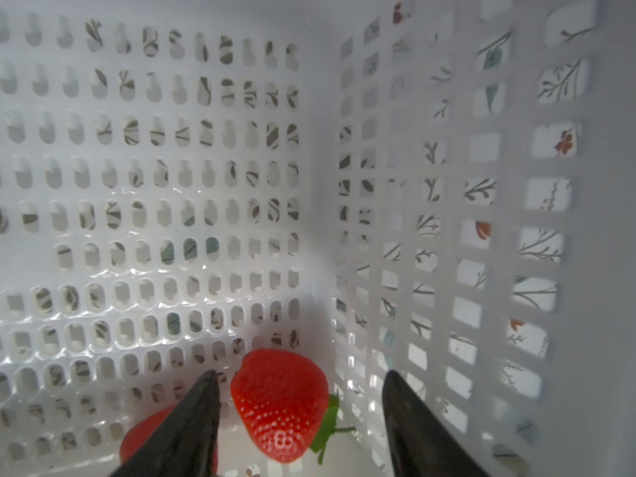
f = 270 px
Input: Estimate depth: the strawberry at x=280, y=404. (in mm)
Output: approx. 114 mm
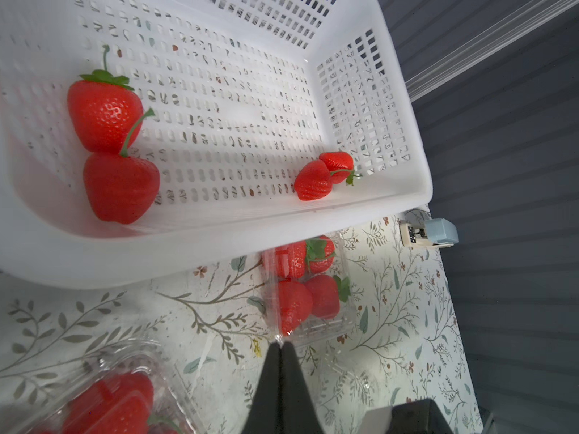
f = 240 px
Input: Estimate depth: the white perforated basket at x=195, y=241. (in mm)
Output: approx. 93 mm
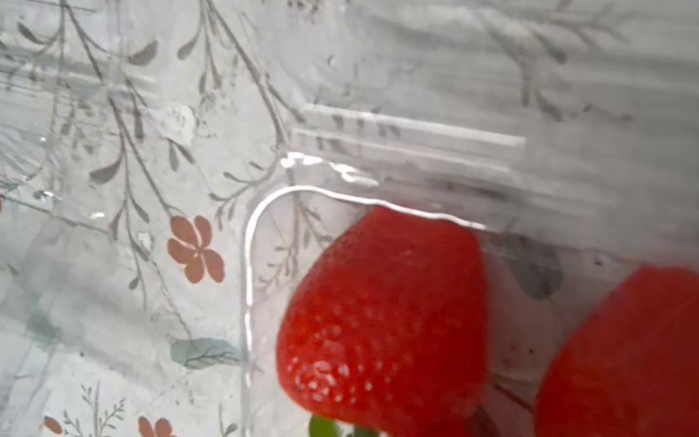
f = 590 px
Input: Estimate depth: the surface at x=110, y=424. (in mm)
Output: approx. 190 mm
